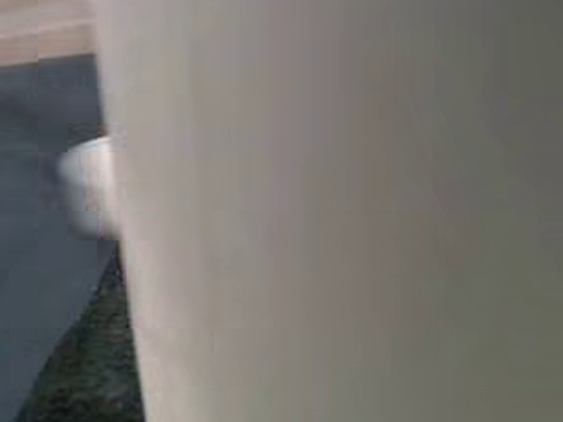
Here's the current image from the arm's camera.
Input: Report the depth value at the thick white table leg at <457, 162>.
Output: 2.0 in
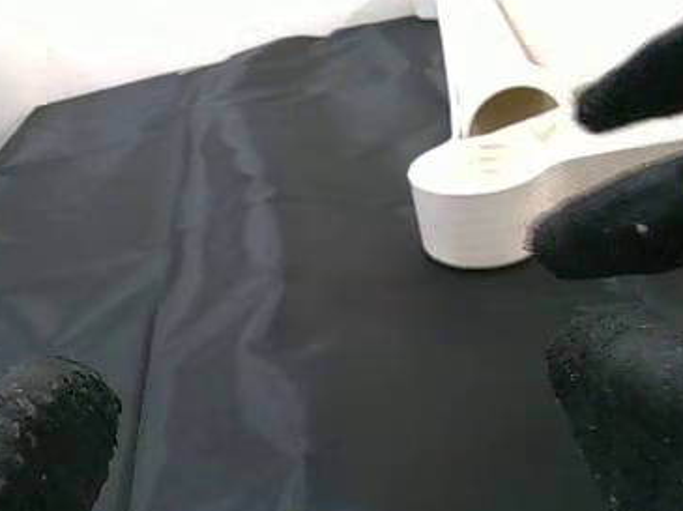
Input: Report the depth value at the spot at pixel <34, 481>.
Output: 2.9 in
